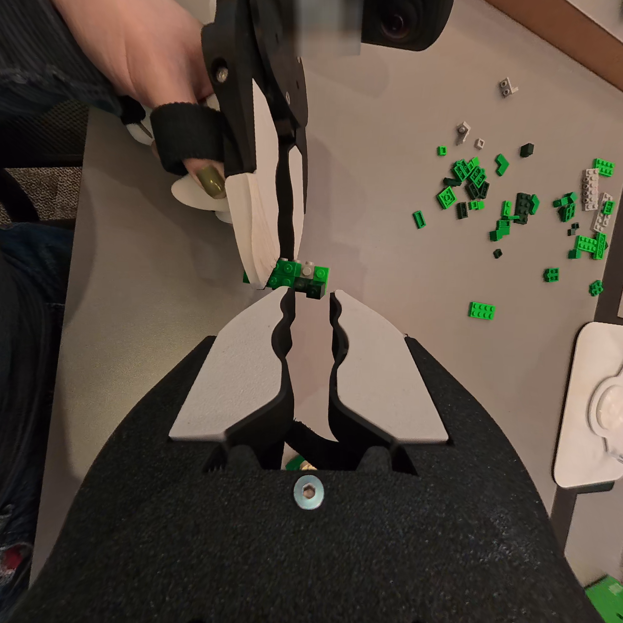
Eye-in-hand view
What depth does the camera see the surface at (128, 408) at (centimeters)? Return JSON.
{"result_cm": 20.0}
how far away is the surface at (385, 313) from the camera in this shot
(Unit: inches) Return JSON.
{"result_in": 10.1}
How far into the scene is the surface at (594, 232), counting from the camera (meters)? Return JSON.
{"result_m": 0.332}
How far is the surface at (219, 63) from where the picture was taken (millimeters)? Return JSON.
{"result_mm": 105}
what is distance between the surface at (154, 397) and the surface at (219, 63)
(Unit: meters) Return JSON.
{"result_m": 0.128}
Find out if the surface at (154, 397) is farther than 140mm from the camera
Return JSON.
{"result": false}
